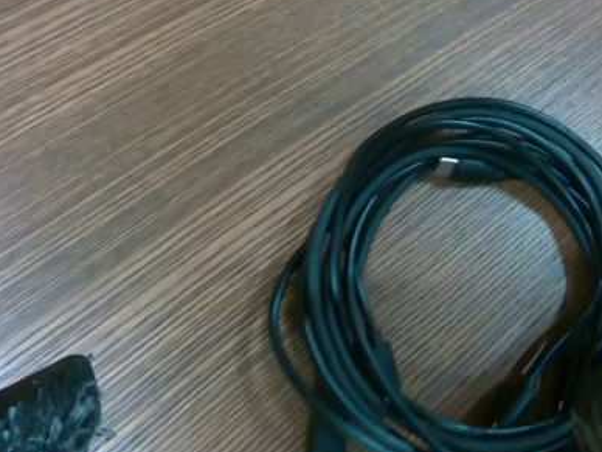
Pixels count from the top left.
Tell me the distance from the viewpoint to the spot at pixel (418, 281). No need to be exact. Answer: ~18 centimeters
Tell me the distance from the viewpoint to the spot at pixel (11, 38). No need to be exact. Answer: ~18 centimeters
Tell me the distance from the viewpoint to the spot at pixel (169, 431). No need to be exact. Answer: ~16 centimeters
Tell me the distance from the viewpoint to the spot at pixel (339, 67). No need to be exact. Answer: ~19 centimeters
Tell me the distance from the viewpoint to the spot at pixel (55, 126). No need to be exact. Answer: ~18 centimeters
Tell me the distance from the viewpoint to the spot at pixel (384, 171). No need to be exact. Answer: ~17 centimeters
